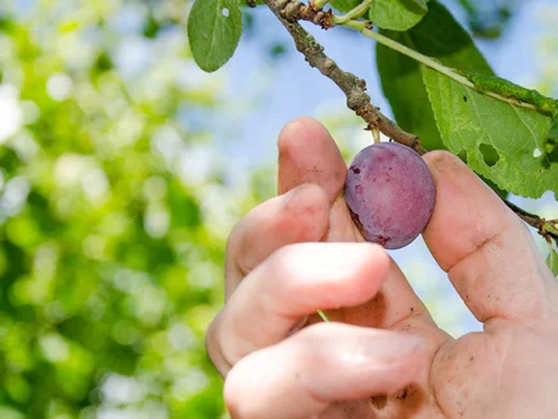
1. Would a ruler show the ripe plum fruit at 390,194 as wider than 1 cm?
yes
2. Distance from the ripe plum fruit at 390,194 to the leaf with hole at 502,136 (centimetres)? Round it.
5 cm
